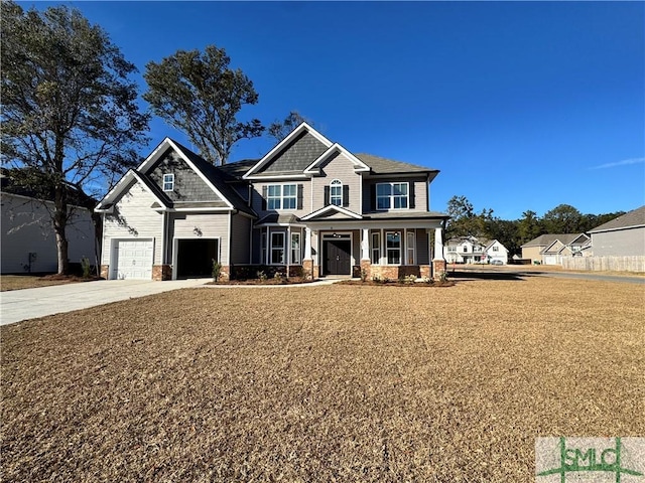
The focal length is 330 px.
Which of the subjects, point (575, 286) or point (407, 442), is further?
point (575, 286)

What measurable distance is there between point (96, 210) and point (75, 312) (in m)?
12.0

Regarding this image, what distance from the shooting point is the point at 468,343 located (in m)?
5.67

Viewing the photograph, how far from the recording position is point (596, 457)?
2779 mm

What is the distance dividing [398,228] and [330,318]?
12.5 meters

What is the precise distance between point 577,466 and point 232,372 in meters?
3.77

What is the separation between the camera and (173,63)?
29234 millimetres

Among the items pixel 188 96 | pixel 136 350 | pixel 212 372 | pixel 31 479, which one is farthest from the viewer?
pixel 188 96

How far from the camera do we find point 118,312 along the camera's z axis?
8.24m

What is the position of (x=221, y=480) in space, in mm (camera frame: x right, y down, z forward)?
(-764, 1806, 2455)

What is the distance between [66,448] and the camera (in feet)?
9.37

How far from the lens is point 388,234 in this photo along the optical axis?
19359 mm

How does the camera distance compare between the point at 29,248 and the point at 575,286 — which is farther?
the point at 29,248

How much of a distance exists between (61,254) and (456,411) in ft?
75.8

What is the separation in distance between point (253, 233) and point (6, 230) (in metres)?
15.8

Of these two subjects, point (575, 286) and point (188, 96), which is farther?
point (188, 96)

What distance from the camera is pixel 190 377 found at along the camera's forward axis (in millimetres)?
4273

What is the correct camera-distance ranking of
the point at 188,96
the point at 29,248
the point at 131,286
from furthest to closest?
1. the point at 188,96
2. the point at 29,248
3. the point at 131,286

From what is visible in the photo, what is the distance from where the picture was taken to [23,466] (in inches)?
104

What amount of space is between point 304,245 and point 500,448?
17319mm

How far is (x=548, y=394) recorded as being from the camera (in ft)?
12.5

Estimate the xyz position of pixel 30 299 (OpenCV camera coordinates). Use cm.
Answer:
(-965, 192, 1077)

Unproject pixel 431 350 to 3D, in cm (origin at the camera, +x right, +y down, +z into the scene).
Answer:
(178, 178, 530)
